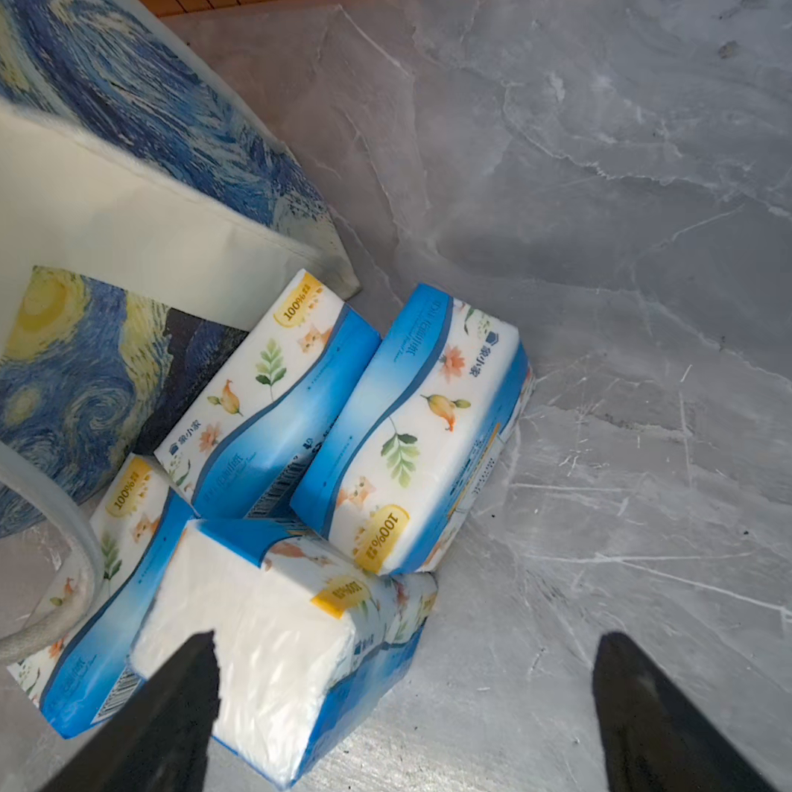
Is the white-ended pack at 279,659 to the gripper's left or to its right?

left

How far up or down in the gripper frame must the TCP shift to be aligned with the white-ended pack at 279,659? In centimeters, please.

down by 9.3 cm

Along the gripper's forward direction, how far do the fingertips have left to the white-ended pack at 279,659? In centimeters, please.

roughly 6.7 cm

